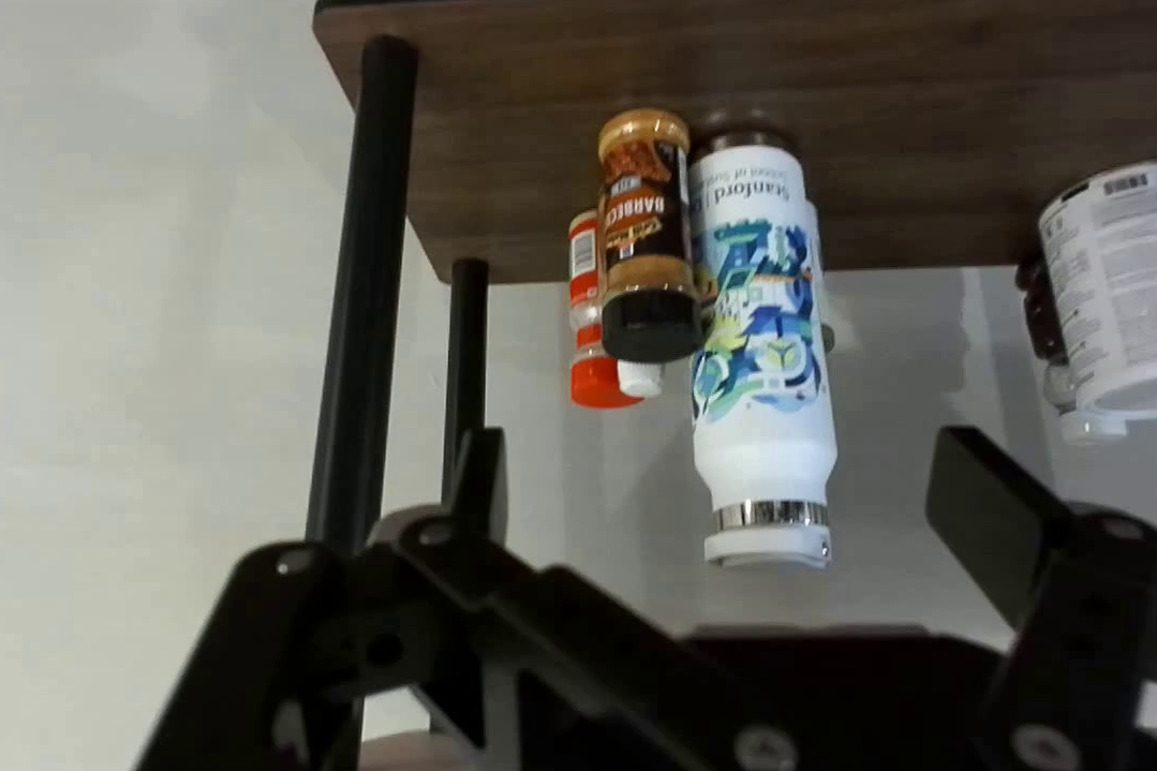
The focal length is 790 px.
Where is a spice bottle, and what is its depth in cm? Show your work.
Position in the image: (648, 236)
Edges: (637, 109), (653, 363)
Span in the image = √((653 − 637)² + (363 − 109)²) = 255 px
Real span ≈ 14.7 cm
Depth = focal length × real span ÷ span in the image = 790 × 14.7 ÷ 255 = 45.5 cm
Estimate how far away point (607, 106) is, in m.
0.449
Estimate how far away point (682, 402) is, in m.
0.731
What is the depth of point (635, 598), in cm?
68.2
